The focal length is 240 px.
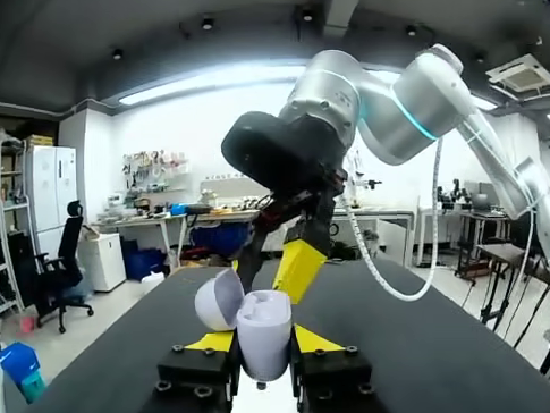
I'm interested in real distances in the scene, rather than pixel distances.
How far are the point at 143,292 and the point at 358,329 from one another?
8.248ft

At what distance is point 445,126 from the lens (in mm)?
232

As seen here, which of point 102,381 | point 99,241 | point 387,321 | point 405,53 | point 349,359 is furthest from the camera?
point 405,53

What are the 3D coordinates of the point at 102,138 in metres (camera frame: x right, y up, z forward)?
(-2.727, 1.187, 3.017)

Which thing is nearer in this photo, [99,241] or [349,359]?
[349,359]

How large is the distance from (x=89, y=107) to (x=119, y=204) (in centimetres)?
168.7

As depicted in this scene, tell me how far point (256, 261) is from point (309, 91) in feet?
0.67

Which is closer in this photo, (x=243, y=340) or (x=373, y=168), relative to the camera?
(x=243, y=340)

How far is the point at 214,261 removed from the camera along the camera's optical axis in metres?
2.65

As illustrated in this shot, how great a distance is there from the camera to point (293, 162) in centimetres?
20.7

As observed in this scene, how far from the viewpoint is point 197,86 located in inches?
122.13

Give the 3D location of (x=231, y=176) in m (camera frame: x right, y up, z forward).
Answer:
(-0.571, 0.408, 3.159)

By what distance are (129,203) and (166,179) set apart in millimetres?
677

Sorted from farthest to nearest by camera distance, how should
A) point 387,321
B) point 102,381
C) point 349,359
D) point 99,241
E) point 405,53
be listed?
point 405,53 > point 99,241 > point 387,321 > point 102,381 > point 349,359

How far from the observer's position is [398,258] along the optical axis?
9.458 ft

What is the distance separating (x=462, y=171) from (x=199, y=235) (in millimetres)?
3926

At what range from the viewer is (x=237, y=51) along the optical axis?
105.04 inches

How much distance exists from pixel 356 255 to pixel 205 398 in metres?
2.87

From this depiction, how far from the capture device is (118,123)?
321.4cm

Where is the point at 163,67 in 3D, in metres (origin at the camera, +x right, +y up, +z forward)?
(-1.507, 2.003, 2.686)

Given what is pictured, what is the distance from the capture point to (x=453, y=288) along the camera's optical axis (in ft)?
6.08

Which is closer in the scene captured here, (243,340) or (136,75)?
(243,340)

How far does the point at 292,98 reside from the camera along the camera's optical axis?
26.7 centimetres
